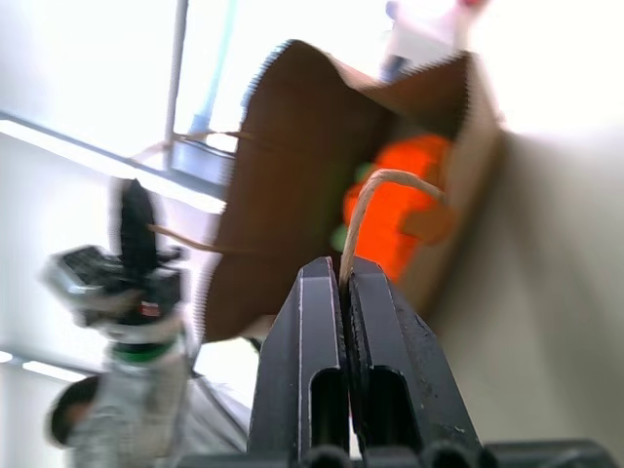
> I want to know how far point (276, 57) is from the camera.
Approximately 9.2 in
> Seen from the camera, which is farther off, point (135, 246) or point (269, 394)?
Point (135, 246)
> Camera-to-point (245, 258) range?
Approximately 10.8 in
